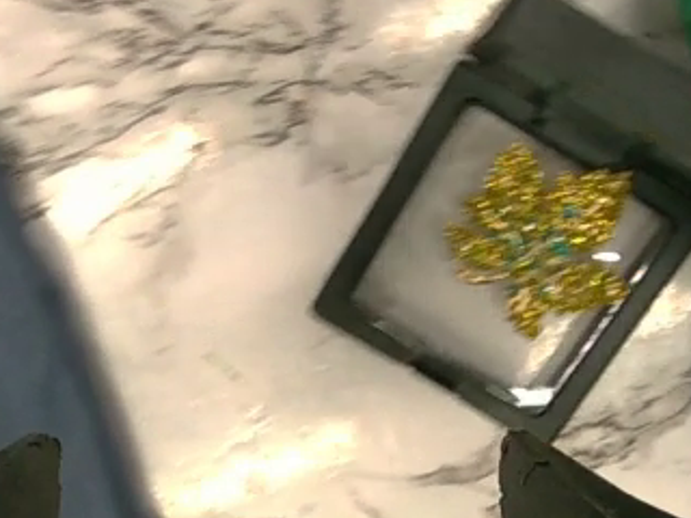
Input: The small black-framed square box @ column 551, row 85 is fixed. To meet it, should the gold brooch go farther from the camera or closer to the camera? Reply with one of those two words.
Output: closer
Input: If we want the gripper closer to the gold brooch, do we nudge it right or left?
Output: right
Input: Compared to the small black-framed square box @ column 551, row 85, which way vertically is the gold brooch in the image, down or up?
Output: down
Input: is the small black-framed square box @ column 551, row 85 on the left or right of the robot's hand in this shot?
Output: right
